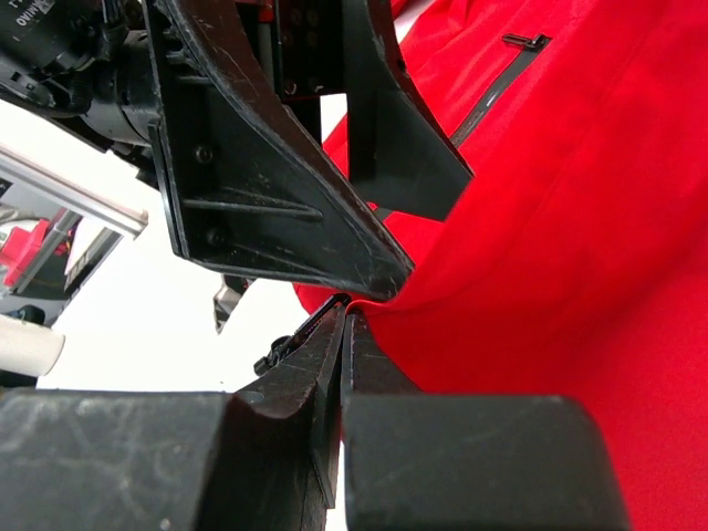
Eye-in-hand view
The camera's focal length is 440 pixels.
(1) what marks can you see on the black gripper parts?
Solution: they have light scratches and scuffs on them.
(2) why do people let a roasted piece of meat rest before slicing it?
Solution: so it keeps its juices
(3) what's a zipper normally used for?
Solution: opening and closing fabric
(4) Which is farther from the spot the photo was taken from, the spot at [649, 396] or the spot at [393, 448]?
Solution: the spot at [649, 396]
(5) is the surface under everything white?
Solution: yes, the surface is white.
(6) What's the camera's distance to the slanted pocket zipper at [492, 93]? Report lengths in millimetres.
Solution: 323 mm
